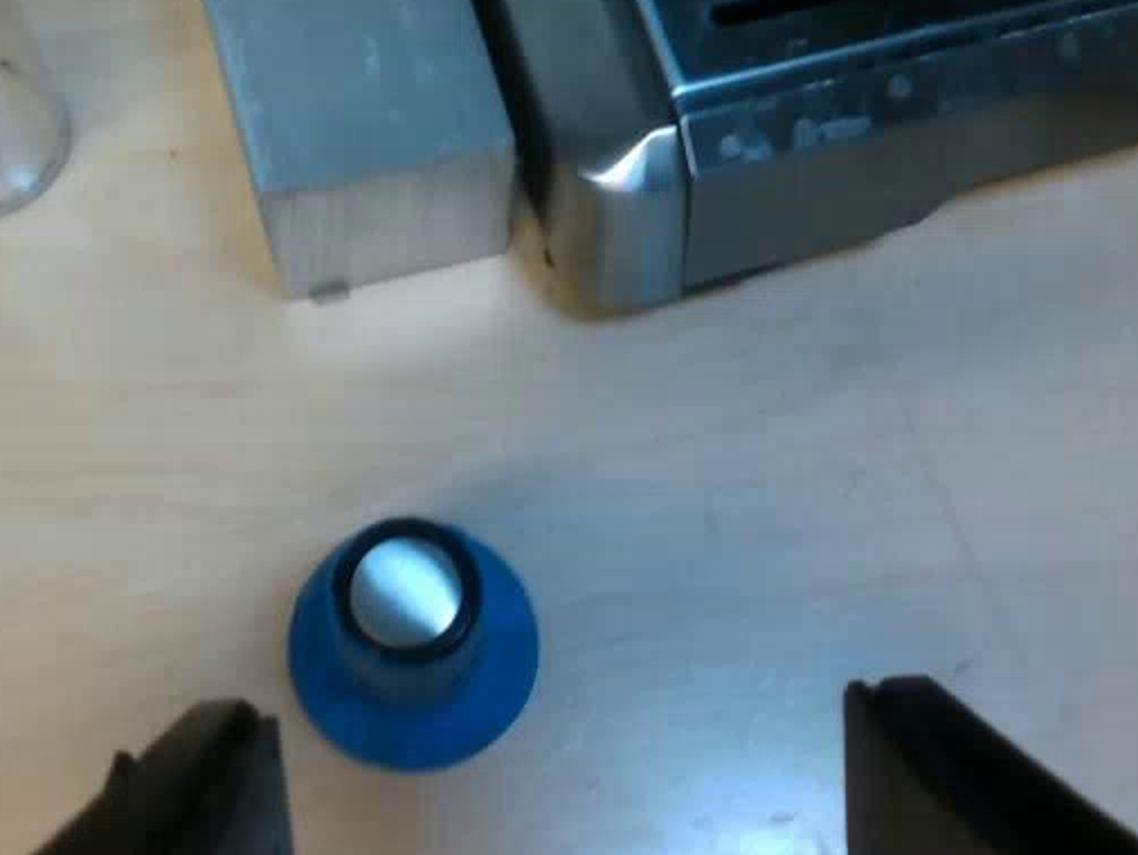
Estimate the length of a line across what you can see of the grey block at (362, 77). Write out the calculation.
Actual size ≈ 4.9 cm
Opposite edges: (234, 112), (482, 45)
Size in the image = √((482 - 234)² + (112 - 45)²) = 257 px
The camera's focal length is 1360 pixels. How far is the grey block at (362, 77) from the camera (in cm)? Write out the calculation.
Distance from the camera = focal length · actual size / size in the image = 1360 · 4.9 / 257 = 25.9 cm
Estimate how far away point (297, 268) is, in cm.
28.8
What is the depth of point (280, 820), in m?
0.116
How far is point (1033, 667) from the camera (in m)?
0.293
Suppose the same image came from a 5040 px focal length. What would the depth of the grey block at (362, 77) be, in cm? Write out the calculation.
Distance from the camera = focal length · actual size / size in the image = 5040 · 4.9 / 257 = 96.1 cm
